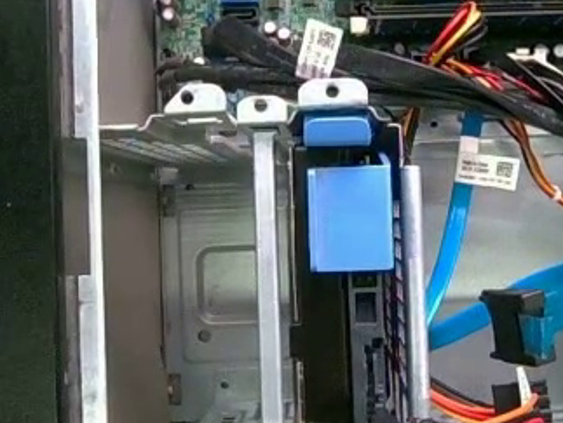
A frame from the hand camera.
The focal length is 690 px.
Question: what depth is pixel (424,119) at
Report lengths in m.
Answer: From the viewpoint of this photo, pixel (424,119) is 0.320 m away.

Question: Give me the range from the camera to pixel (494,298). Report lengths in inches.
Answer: Pixel (494,298) has a depth from the camera of 8.1 in.

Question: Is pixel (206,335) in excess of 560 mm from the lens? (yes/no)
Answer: no

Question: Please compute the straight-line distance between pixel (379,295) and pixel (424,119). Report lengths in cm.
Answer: Pixel (424,119) lies at a distance from pixel (379,295) of about 16.3 cm.

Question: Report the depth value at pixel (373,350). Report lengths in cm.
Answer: The z-distance from the camera to pixel (373,350) is 17.7 cm.

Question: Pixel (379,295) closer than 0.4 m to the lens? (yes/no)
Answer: yes

